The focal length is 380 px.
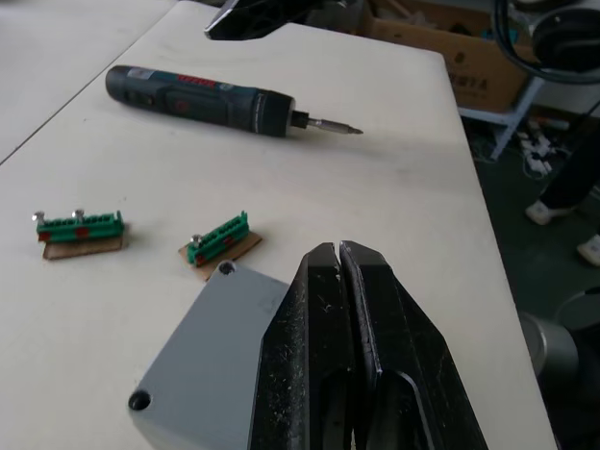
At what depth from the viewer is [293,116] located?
1.131ft

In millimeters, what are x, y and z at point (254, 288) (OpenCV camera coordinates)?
(-21, 30, 179)

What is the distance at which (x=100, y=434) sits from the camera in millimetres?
178

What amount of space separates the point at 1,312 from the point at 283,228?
0.177 meters

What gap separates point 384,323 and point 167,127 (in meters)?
0.328

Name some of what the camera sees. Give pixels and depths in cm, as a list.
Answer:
- electric screwdriver (201, 97): 33.1 cm

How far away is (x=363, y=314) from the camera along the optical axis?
66 mm

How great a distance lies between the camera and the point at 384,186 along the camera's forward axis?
333mm

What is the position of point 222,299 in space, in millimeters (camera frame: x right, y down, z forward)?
(-35, 34, 171)

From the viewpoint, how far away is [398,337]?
6.2 cm

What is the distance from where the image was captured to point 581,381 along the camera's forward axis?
0.346 m

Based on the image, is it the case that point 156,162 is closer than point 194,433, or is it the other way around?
point 194,433

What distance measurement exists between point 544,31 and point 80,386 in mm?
366

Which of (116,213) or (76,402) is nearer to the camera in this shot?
(76,402)

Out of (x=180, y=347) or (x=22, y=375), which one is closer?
(x=180, y=347)

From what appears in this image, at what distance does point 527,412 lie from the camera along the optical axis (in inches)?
8.59

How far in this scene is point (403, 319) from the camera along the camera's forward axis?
0.066 metres

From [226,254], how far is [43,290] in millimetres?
109
